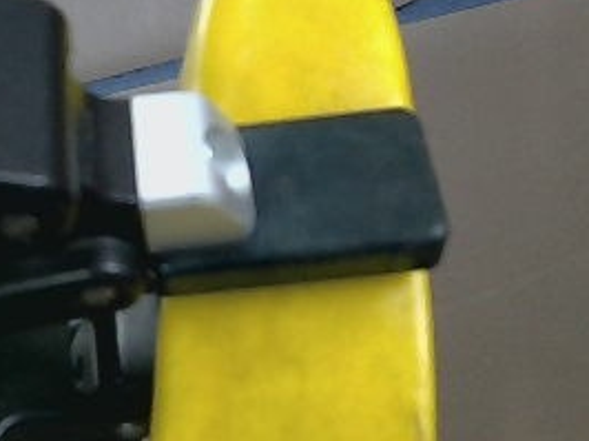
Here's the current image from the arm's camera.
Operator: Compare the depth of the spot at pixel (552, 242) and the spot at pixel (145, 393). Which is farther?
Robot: The farther one is the spot at pixel (552, 242).
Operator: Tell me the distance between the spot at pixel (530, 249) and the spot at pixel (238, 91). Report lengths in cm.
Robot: approx 25cm
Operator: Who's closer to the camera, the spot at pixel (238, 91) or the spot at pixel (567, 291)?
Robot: Going with the spot at pixel (238, 91).
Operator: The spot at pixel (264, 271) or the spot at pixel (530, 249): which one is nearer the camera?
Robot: That would be the spot at pixel (264, 271).
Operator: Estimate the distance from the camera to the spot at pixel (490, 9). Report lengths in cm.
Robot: The depth is 39cm.
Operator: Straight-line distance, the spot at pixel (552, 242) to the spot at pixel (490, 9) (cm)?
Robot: It's about 9cm.
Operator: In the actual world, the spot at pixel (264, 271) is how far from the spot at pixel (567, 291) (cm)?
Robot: Looks like 25cm.
